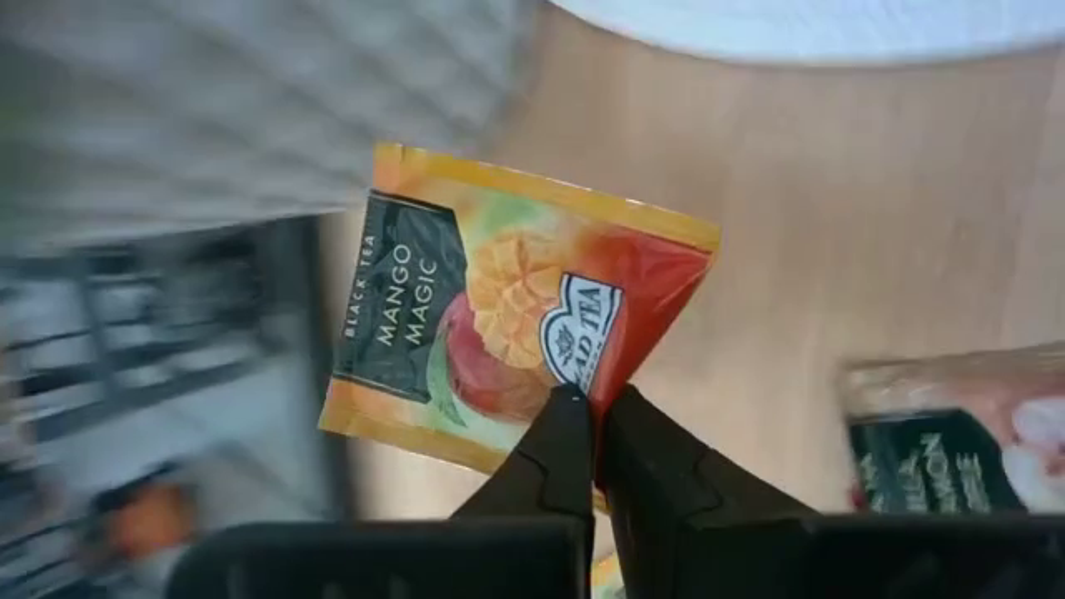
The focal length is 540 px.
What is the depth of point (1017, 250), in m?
0.11
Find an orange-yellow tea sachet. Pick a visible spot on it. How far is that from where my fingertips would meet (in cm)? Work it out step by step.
Where the fingertips would meet: at (587, 401), depth ≈ 11.0 cm
Orange-yellow tea sachet: at (530, 275), depth ≈ 10.4 cm
Ahead = object depth − fingertip depth = 10.4 − 11.0 = -0.6 cm
Right of the fingertips ≈ -1.1 cm
Down from the fingertips ≈ -2.5 cm
Distance = √(ahead² + right² + down²) = √((-0.6)² + (-1.1)² + (-2.5)²) = 2.8 cm
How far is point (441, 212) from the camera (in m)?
0.11
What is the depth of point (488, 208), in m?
0.11
